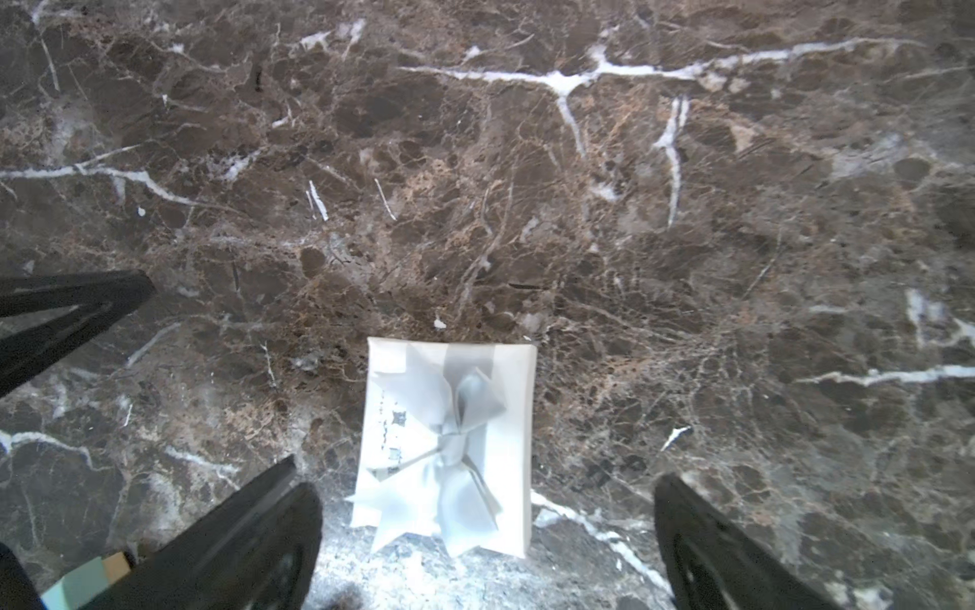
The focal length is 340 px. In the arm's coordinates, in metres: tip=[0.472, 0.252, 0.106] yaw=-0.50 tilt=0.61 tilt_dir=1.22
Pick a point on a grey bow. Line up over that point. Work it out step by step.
Grey bow: pixel (448, 444)
Going straight down, the gripper lands at: (499, 448)
Offset right in the picture ≈ -0.022 m
Offset up in the picture ≈ 0.001 m
Picture right, in the arm's axes = (cos(yaw), sin(yaw)) = (cos(-0.50), sin(-0.50)) = (0.878, -0.479)
Picture up, in the arm's axes = (-sin(yaw), cos(yaw)) = (0.479, 0.878)
Move = offset right * picture right + offset up * picture up = -0.022 * (0.878, -0.479) + 0.001 * (0.479, 0.878) = (-0.019, 0.011) m
Goal = tip + move = (0.472, 0.252) + (-0.019, 0.011) = (0.453, 0.263) m
Length of the move = sqrt((-0.019)^2 + 0.011^2) = 0.022 m
Lined up before moving (within 0.02 m)? 0.022 >= 0.02, so no
